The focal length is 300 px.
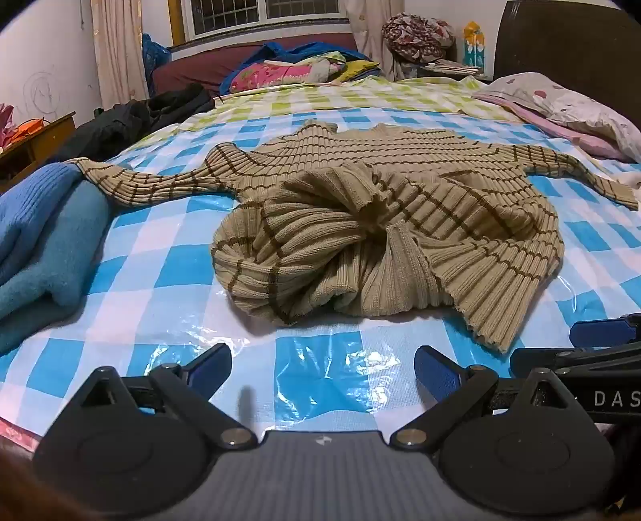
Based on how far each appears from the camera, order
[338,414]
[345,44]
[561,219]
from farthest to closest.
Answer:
[345,44] → [561,219] → [338,414]

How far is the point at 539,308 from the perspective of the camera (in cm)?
18.5

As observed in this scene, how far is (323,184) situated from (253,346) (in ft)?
0.356

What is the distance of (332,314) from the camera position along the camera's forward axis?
0.195m

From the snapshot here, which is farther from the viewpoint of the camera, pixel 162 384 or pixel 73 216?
pixel 73 216

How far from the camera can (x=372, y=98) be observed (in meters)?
0.801

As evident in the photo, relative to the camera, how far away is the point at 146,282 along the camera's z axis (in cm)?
23.3

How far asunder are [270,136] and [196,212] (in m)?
0.291

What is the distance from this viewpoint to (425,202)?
0.755 ft

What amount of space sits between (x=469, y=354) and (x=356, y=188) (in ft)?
0.406

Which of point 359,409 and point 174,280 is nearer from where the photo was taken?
point 359,409

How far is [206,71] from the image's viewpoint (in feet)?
5.720

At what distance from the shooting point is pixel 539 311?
0.602 feet

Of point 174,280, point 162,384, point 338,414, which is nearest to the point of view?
point 162,384

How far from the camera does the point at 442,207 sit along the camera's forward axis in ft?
0.730

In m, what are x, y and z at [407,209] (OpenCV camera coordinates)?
(0.067, -0.056, 0.232)

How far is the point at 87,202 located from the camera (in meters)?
0.265

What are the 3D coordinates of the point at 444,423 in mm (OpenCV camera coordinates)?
(30, 35, 63)

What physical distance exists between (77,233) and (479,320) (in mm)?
365

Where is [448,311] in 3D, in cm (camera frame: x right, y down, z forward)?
(8.4, 2.2, 19.1)

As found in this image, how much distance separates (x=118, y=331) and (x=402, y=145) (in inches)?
16.84

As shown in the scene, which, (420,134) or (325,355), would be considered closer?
(325,355)

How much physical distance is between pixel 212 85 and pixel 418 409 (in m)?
2.416
